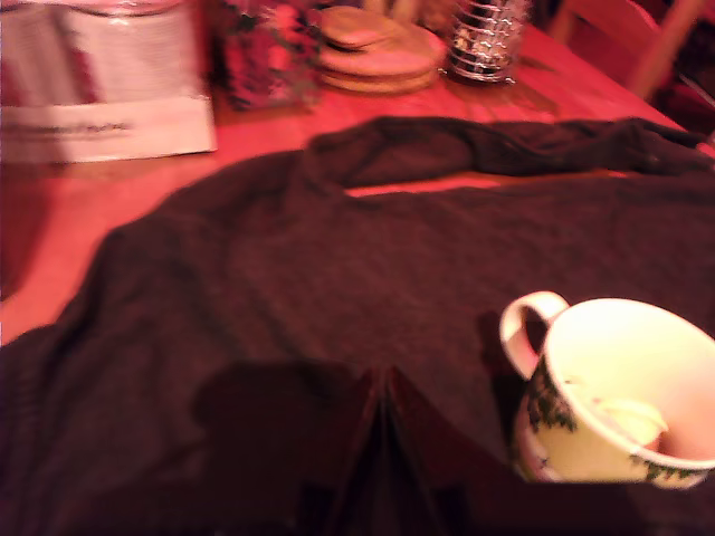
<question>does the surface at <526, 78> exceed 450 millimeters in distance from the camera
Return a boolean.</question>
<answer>true</answer>
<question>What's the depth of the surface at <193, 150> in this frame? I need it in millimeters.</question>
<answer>About 451 millimeters from the camera.</answer>
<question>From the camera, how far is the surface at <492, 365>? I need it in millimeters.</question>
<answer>Roughly 301 millimeters from the viewpoint.</answer>
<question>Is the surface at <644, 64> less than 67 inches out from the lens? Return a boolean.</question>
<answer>true</answer>
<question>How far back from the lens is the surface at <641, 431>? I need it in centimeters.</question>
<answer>I'd say 23.4 centimeters.</answer>
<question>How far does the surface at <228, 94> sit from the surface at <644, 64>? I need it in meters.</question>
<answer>My estimate is 0.632 meters.</answer>
